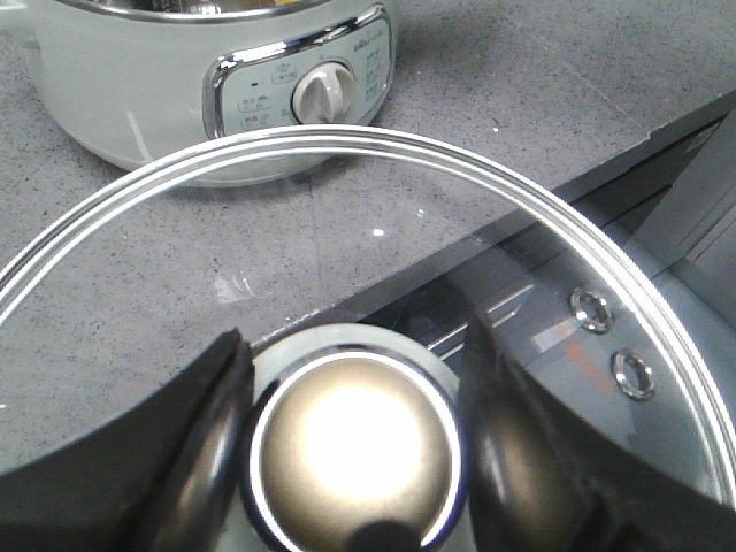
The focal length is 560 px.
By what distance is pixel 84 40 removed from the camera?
0.919 ft

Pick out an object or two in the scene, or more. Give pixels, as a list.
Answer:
- glass lid (346,151)

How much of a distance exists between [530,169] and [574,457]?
36.3 centimetres

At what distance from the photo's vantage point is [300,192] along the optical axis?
1.268ft

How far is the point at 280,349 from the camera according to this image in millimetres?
122

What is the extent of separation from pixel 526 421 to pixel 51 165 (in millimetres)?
385

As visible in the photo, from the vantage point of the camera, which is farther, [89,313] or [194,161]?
[89,313]

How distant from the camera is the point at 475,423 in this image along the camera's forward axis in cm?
10.7

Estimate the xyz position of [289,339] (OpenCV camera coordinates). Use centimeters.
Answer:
(-1.7, 1.9, 12.3)

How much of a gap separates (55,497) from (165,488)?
13 mm

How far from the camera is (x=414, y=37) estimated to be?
49.7 cm

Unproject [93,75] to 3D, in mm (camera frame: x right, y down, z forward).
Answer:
(-143, -91, 296)

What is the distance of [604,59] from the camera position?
501mm

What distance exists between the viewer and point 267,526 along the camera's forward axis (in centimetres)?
9.4

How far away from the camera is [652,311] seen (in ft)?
0.571

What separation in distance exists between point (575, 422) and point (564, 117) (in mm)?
408

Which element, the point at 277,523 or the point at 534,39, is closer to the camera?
the point at 277,523

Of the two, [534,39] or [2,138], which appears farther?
[534,39]
